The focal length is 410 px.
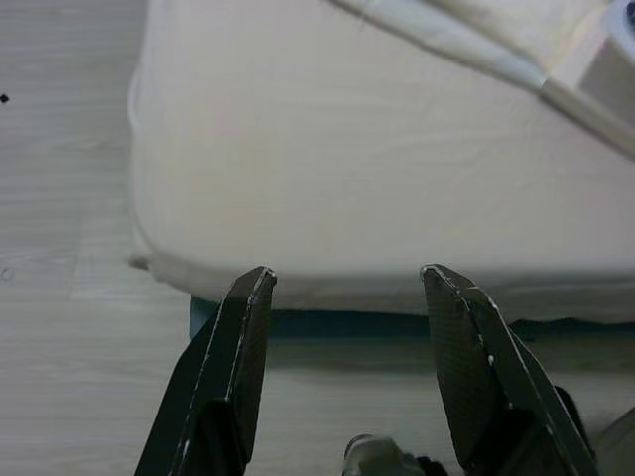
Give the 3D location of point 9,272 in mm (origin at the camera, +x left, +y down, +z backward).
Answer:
(602, 64, -772)

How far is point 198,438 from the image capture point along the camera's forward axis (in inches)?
2.48

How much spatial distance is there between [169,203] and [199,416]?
0.262 m

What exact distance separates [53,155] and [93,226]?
0.188m

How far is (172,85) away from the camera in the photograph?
333 millimetres

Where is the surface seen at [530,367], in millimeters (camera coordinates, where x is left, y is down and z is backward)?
(-37, 23, -71)

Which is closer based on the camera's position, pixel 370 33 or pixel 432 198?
pixel 432 198

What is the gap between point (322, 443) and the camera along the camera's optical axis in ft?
1.952

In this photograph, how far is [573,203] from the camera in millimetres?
288

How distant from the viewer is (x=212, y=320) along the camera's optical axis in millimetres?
81

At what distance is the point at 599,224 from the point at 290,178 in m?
0.222

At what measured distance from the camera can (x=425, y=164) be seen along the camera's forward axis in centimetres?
29.8

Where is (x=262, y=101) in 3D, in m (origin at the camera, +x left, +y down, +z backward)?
(0.047, -0.109, -0.319)

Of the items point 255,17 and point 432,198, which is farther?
point 255,17

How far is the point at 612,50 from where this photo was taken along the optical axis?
10.57 inches

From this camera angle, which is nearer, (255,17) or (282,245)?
(282,245)

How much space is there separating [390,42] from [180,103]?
17.9 centimetres

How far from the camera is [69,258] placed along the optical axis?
775mm

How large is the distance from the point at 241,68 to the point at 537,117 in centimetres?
23.6

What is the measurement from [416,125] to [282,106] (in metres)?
0.105

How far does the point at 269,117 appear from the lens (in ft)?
1.031
